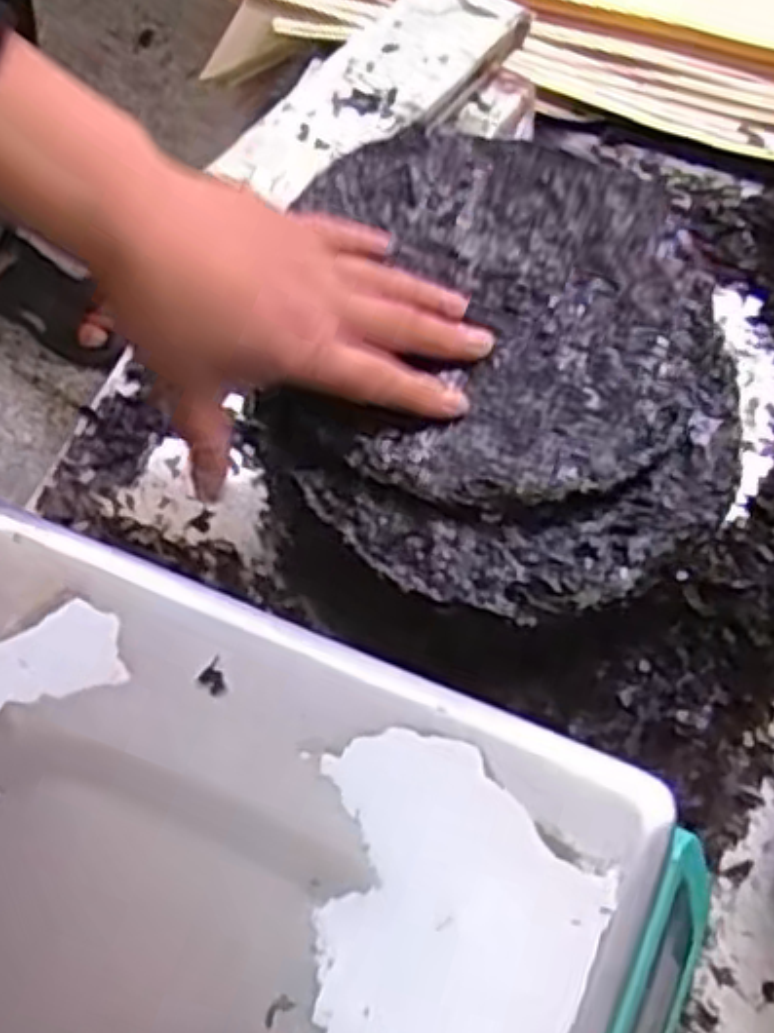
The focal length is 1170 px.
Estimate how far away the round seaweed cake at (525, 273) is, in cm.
50.5
